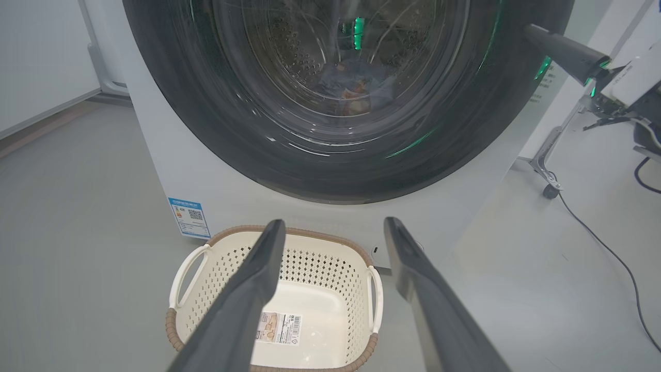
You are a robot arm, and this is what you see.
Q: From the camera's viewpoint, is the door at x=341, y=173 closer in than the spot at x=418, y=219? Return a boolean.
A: true
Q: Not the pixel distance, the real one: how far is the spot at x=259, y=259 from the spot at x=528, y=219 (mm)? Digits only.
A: 1029
